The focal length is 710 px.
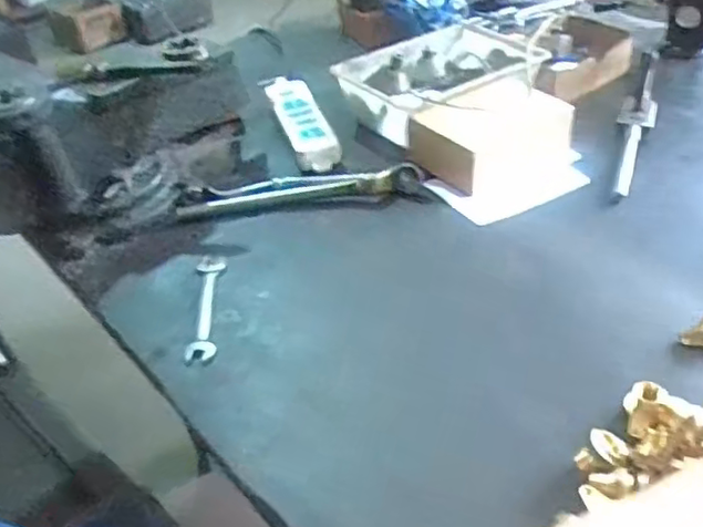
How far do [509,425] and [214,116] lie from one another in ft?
1.905

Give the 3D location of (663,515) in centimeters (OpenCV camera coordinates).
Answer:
(13.9, 11.2, 30.2)

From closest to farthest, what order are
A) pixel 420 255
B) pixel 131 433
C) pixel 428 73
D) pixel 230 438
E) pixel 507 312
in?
pixel 230 438 < pixel 507 312 < pixel 420 255 < pixel 428 73 < pixel 131 433

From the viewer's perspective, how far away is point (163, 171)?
2.796ft

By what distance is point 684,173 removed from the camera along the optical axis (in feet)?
2.627

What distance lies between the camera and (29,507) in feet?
3.915

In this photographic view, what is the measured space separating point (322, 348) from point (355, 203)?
9.84 inches

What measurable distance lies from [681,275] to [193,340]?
1.561 ft

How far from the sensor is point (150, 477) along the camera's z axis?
137.4 cm

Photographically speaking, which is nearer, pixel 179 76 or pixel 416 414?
pixel 416 414

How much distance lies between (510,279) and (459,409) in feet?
0.498

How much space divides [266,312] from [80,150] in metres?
0.292

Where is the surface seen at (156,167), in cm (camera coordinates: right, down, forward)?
(-22.7, -11.1, 85.3)

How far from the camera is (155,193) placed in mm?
842

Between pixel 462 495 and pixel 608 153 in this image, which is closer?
pixel 462 495

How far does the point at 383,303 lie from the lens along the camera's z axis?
650mm

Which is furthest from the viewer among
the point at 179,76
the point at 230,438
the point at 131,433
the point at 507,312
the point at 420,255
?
the point at 131,433

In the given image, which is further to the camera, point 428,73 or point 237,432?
point 428,73

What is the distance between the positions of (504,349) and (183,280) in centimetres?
34.1

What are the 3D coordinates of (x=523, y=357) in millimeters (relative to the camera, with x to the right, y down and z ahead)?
(153, 83, 620)

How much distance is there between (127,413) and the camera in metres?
1.357

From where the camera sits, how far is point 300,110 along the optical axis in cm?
96.7

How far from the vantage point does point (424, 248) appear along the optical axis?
724 mm
